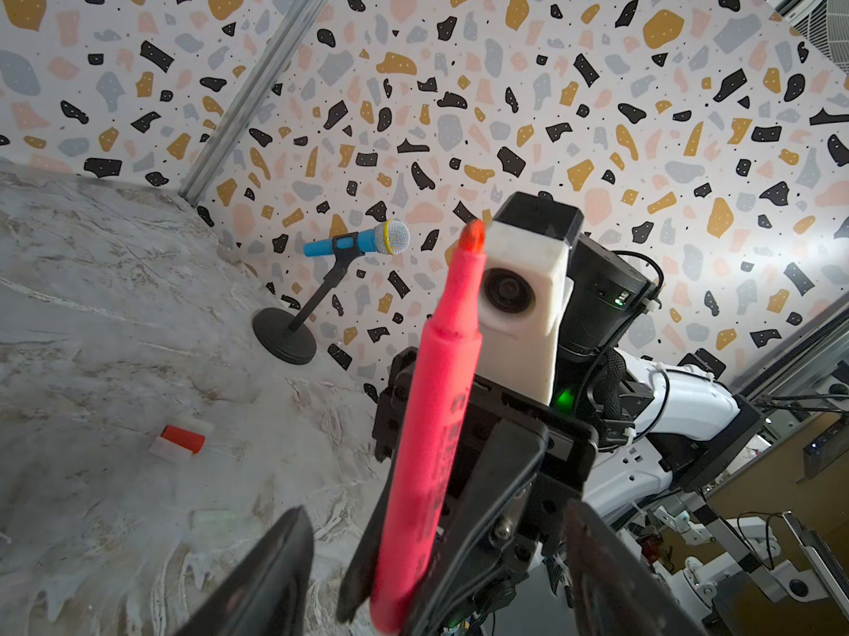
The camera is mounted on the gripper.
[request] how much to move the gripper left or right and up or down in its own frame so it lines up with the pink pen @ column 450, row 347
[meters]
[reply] 0.002 right, 0.039 up
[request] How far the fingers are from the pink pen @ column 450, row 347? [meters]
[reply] 0.042
